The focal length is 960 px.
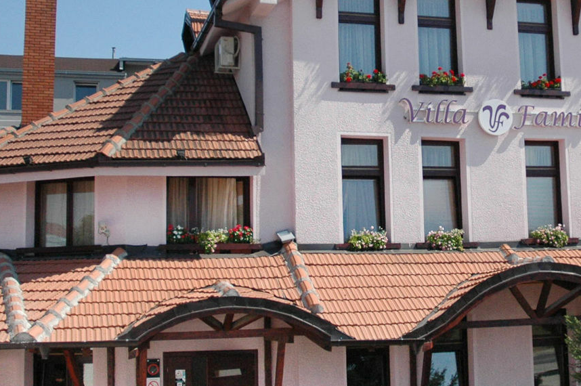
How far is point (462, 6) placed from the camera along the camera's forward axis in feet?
66.4

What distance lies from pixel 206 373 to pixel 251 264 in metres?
2.13

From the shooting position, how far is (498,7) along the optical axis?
20400mm

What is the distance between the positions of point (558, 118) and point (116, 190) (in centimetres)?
928

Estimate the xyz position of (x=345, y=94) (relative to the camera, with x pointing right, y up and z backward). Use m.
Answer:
(1.11, 2.01, -19.42)

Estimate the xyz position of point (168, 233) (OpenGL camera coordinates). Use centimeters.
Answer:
(-230, -78, -1908)

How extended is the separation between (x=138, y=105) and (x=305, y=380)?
681 centimetres

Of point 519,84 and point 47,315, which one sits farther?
point 519,84

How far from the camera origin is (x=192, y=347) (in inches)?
699

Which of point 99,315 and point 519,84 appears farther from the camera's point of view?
point 519,84

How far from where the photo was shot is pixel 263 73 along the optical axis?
20.1 metres

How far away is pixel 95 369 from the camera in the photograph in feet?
58.4

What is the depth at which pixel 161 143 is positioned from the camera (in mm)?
19095

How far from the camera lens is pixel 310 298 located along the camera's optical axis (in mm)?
16952

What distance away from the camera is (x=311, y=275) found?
710 inches

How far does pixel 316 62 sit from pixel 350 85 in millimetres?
827

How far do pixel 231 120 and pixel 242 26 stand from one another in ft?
6.52

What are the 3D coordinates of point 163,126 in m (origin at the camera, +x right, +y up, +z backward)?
(-2.49, 1.35, -19.59)

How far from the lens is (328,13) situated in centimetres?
1958

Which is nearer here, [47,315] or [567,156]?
[47,315]

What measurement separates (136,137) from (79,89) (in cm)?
2853
